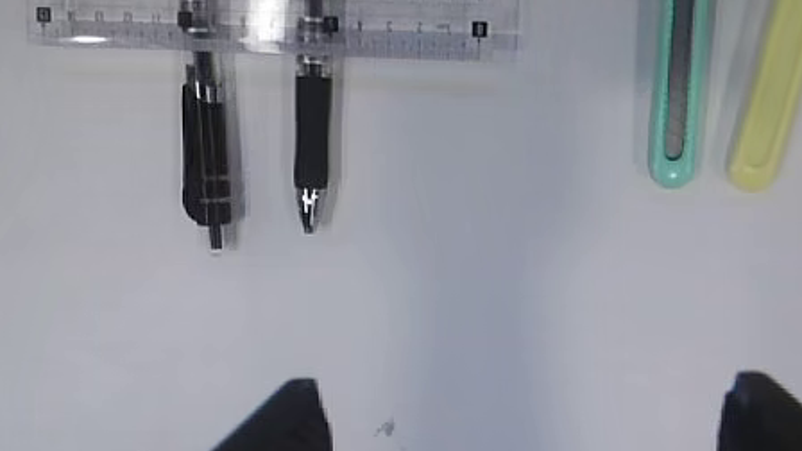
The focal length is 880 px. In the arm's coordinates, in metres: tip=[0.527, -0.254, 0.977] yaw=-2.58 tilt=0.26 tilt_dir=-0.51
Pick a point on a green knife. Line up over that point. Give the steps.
Green knife: at (682, 0)
Where the gripper would land: (573, 184)
Gap right in the picture ≈ 0.034 m
Gap up in the picture ≈ 0.061 m
Picture right, in the arm's axes = (cos(yaw), sin(yaw)) = (cos(-2.58), sin(-2.58)) = (-0.846, -0.533)
Picture up, in the arm's axes = (-sin(yaw), cos(yaw)) = (0.533, -0.846)
Move = gap right × picture right + gap up × picture up = 0.034 × (-0.846, -0.533) + 0.061 × (0.533, -0.846) = (0.004, -0.070) m
Target = tip + move = (0.527, -0.254) + (0.004, -0.070) = (0.531, -0.324) m
Distance to move = √(0.004² + (-0.070)²) = 0.070 m
Lined up to begin with (within 0.02 m)? 0.070 ≥ 0.02, so no
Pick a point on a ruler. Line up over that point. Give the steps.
Ruler: at (274, 0)
Where the gripper would land: (573, 184)
Gap right in the picture ≈ -0.102 m
Gap up in the picture ≈ 0.062 m
Picture right, in the arm's axes = (cos(yaw), sin(yaw)) = (cos(-2.58), sin(-2.58)) = (-0.846, -0.533)
Picture up, in the arm's axes = (-sin(yaw), cos(yaw)) = (0.533, -0.846)
Move = gap right × picture right + gap up × picture up = -0.102 × (-0.846, -0.533) + 0.062 × (0.533, -0.846) = (0.119, 0.002) m
Target = tip + move = (0.527, -0.254) + (0.119, 0.002) = (0.646, -0.252) m
Distance to move = √(0.119² + 0.002²) = 0.119 m
Lined up to begin with (within 0.02 m)? 0.119 ≥ 0.02, so no
